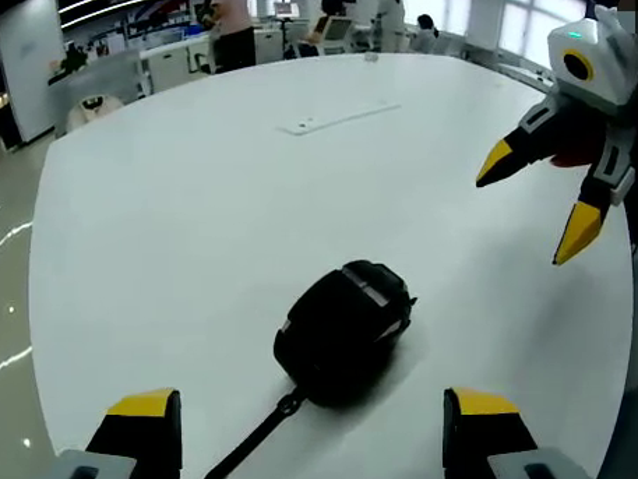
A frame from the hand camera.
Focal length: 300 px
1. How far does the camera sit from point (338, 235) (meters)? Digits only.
0.311
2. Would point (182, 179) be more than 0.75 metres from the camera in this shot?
No.
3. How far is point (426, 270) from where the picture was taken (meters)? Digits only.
0.279
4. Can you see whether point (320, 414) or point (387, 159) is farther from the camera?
point (387, 159)
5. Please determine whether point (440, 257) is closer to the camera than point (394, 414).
No.
